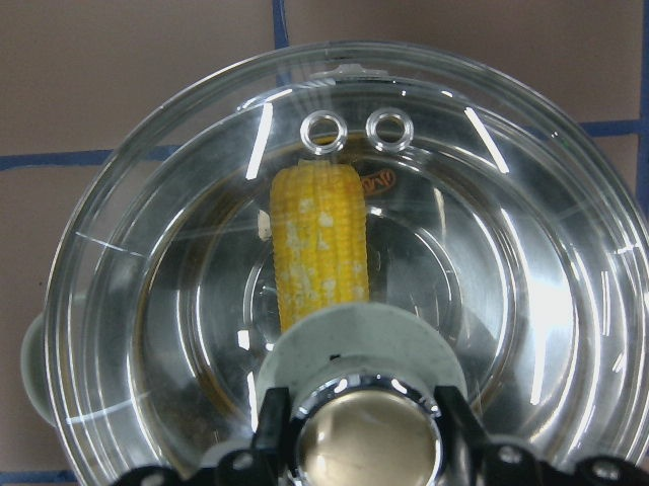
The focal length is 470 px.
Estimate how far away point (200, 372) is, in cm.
25.4
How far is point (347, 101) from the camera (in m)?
0.198
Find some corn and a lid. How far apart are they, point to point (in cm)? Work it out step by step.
Corn: pixel (316, 196), depth ≈ 22.1 cm
Lid: pixel (508, 235), depth ≈ 24.7 cm
Difference across the image ≈ 10.1 cm
Depth difference = 24.7 - 22.1 = 2.6 cm
Total distance = sqrt(difference across the image^2 + depth difference^2) = sqrt(10.1^2 + 2.6^2) = 10.4 cm
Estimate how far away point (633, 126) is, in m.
0.314
